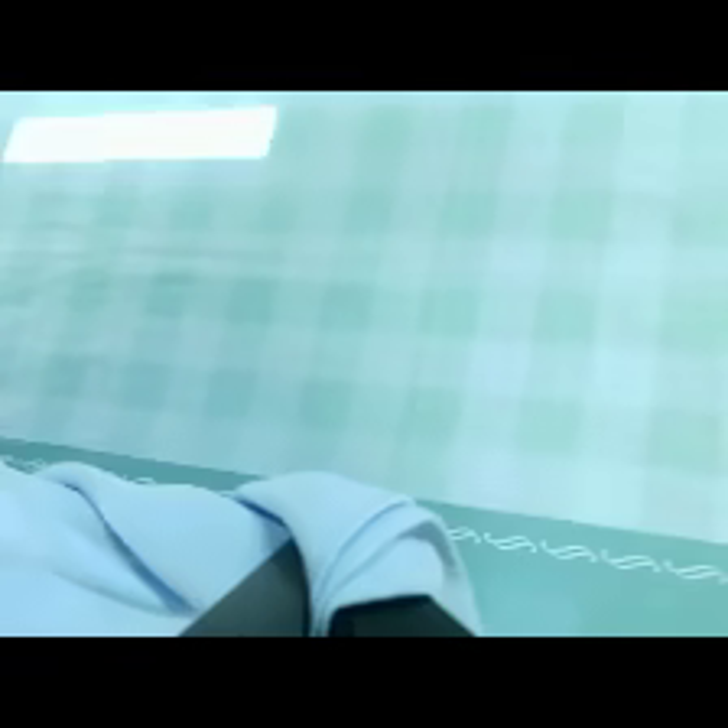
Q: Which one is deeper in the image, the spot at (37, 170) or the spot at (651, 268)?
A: The spot at (37, 170).
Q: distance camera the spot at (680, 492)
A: Maybe 0.449 m.
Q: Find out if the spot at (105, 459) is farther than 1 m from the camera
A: no
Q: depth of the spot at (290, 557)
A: Estimated at 0.173 m.
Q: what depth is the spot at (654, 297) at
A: Somewhere near 0.492 m.
